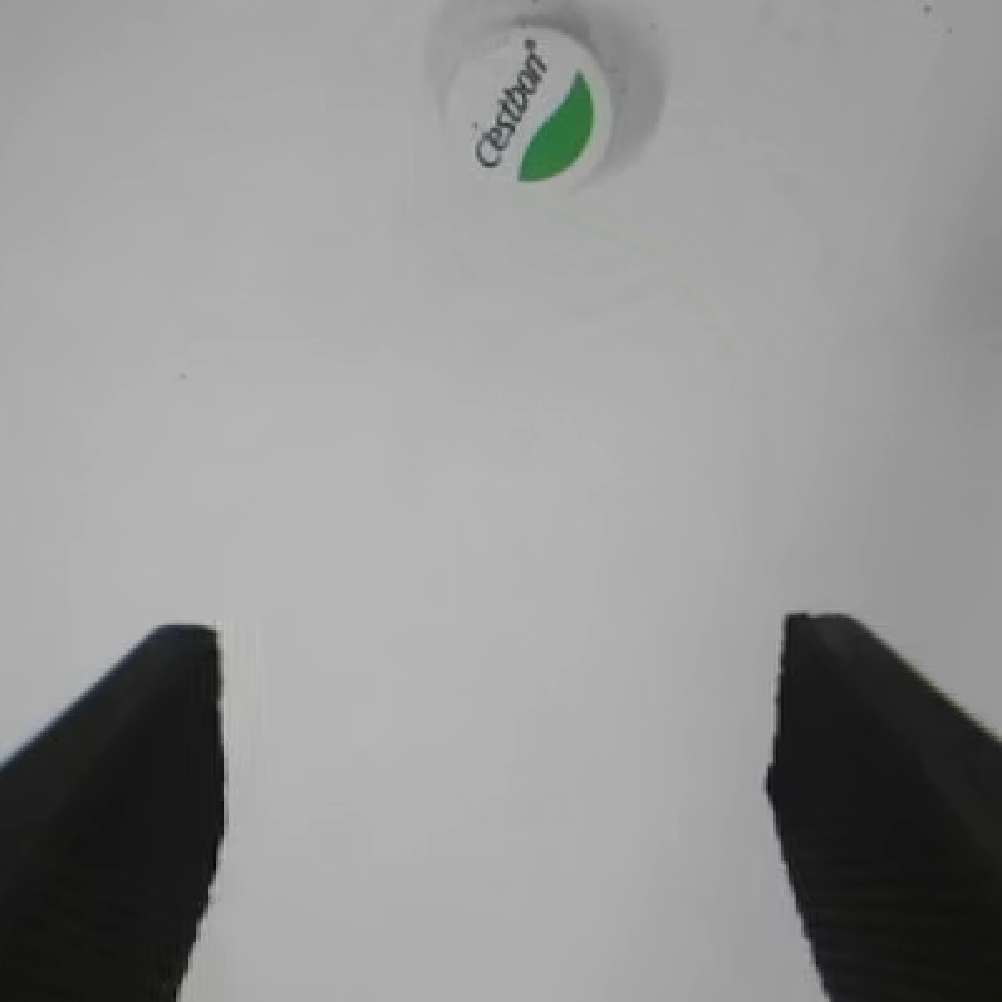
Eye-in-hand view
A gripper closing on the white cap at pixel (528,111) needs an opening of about 3.0 centimetres.
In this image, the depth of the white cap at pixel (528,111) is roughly 21.7 centimetres.
